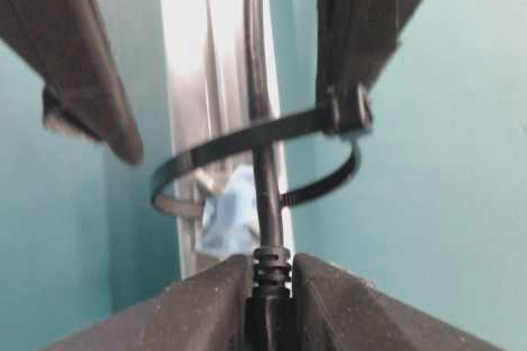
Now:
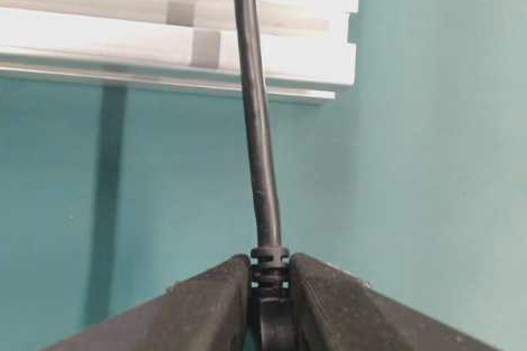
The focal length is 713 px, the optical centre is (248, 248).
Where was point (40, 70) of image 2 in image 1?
out of view
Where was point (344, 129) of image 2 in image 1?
out of view
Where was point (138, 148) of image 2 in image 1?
out of view
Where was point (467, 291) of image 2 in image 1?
out of view
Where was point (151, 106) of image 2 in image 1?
out of view
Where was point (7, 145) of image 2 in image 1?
out of view
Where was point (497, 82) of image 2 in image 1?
out of view
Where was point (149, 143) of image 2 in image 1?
out of view
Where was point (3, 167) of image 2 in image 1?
out of view
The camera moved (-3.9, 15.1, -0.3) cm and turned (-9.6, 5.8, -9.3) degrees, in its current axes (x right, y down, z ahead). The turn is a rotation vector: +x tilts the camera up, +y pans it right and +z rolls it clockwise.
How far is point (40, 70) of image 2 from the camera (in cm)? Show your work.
Same point in image 1: out of view, so can't triangulate
Depth by eye: about 19.3 cm
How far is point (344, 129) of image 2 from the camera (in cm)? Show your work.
Same point in image 1: out of view, so can't triangulate
Depth by eye: about 21.6 cm
